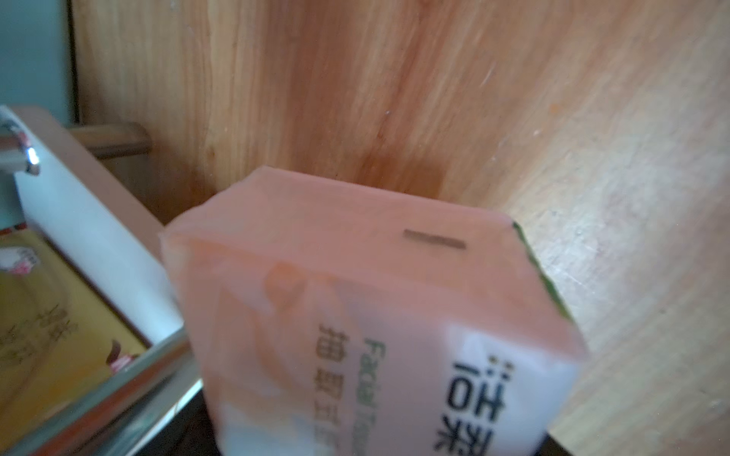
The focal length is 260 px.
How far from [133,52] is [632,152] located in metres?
0.293

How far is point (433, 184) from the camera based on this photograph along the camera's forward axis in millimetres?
126

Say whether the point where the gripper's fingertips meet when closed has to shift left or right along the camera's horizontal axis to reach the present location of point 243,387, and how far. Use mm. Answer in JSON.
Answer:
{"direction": "left", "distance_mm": 28}

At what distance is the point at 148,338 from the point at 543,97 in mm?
251

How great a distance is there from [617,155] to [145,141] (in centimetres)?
29.3

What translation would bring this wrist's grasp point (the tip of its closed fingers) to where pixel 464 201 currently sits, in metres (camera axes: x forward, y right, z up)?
(0.027, 0.051, 0.060)

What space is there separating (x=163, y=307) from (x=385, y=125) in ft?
0.508

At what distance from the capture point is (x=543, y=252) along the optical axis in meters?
0.116

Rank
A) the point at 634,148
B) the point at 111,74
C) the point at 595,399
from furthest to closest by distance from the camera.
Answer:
the point at 111,74
the point at 595,399
the point at 634,148

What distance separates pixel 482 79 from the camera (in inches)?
4.14

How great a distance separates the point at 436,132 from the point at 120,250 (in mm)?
183

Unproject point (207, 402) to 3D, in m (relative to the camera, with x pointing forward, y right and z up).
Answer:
(0.066, -0.039, -0.044)

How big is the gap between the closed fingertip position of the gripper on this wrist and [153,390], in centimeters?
8.8

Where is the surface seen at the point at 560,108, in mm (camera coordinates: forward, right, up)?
(98, 78, 41)

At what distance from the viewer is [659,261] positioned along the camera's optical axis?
100 mm

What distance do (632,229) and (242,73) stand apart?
0.667ft

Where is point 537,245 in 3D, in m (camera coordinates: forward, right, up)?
(0.116, 0.082, -0.010)

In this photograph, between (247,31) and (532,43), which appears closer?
(532,43)

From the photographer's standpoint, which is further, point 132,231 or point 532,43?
point 132,231

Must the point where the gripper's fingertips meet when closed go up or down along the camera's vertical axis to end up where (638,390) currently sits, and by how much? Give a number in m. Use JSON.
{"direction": "down", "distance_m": 0.021}

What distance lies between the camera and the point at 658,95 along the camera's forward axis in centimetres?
8.7

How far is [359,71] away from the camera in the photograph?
124 millimetres

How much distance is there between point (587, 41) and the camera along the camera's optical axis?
0.293ft

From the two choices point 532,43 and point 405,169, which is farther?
point 405,169

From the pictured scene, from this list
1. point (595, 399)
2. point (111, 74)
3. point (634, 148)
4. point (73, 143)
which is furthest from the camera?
point (111, 74)

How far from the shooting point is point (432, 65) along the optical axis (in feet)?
0.363

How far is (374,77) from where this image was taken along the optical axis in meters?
0.122
